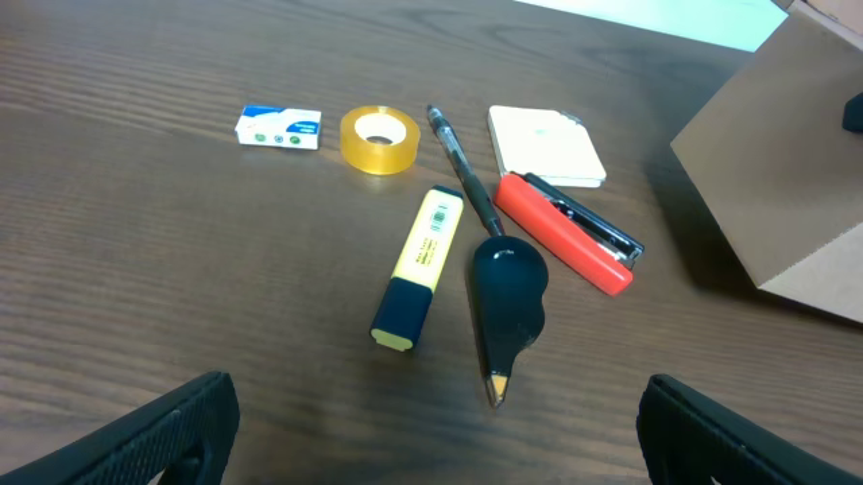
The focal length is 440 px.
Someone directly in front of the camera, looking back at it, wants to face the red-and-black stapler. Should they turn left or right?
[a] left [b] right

[a]

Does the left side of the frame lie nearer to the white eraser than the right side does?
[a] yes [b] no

[a]

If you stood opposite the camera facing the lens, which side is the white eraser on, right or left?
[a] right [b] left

[a]

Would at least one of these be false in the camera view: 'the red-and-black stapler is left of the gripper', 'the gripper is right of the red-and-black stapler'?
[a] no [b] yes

[b]

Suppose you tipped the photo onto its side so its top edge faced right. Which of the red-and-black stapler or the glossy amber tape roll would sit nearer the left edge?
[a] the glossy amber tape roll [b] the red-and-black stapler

[b]

